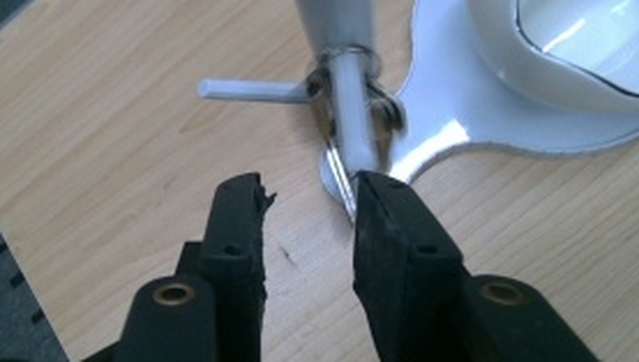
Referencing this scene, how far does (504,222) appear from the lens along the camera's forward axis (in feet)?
1.040

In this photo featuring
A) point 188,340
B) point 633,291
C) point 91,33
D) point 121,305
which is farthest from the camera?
point 91,33

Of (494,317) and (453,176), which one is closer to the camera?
(494,317)

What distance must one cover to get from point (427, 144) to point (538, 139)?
0.062 m

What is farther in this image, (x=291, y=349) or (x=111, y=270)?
(x=111, y=270)

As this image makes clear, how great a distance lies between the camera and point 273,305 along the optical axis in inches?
12.69

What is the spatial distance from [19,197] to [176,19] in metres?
0.183

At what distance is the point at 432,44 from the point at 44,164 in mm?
294

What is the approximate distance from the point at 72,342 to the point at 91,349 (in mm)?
16

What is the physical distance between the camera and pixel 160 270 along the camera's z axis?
337 mm

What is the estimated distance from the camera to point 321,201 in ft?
1.091

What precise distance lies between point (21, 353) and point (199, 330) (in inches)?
45.88

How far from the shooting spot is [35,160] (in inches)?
14.40

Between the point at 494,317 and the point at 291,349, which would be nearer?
the point at 494,317

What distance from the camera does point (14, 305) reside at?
100.9 cm

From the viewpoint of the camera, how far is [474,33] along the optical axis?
0.919ft

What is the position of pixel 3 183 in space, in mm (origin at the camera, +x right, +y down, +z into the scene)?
(-249, 2, 366)

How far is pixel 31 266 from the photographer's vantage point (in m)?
0.349

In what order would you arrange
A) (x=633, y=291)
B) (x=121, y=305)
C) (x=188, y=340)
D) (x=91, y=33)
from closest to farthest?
(x=188, y=340)
(x=633, y=291)
(x=121, y=305)
(x=91, y=33)

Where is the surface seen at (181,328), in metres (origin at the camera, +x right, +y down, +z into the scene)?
(-0.018, 0.019, 0.063)

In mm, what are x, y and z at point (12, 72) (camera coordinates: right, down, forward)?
(-252, -89, 383)

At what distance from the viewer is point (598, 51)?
0.315 m
